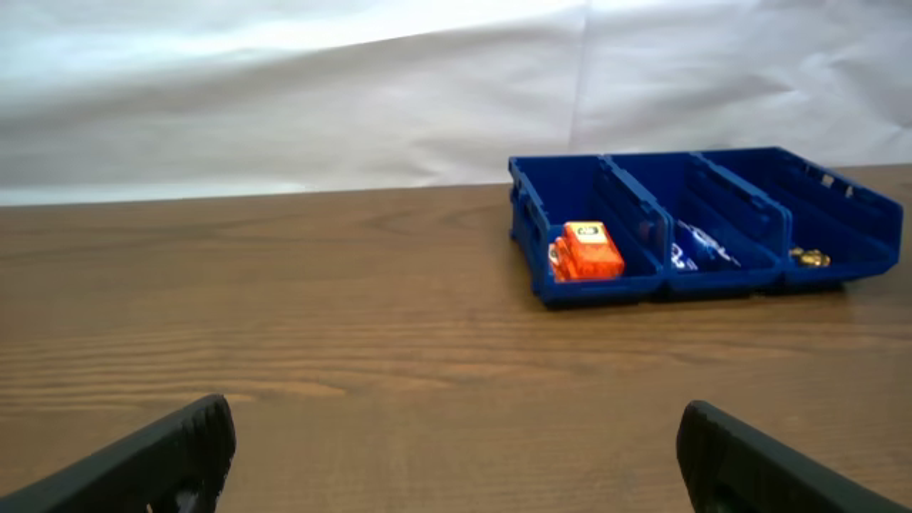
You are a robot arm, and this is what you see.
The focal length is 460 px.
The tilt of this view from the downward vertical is 58 degrees.
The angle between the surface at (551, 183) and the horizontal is 85 degrees.
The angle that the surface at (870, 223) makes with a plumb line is 4 degrees.
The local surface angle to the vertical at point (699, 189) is 3 degrees.
